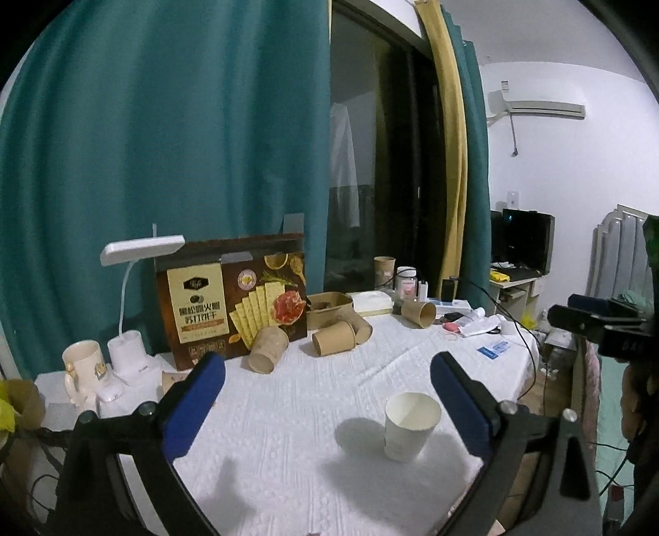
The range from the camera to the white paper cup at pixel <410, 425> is 26.3 cm.
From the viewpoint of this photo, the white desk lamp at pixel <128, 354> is 39.9 cm away.
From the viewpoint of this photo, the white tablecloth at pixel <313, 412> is 38.2 cm away.
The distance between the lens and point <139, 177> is 40.8 cm.
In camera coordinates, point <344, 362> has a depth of 53.1 cm.
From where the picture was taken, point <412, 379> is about 45.9 cm away.
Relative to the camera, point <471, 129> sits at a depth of 99.0 cm.
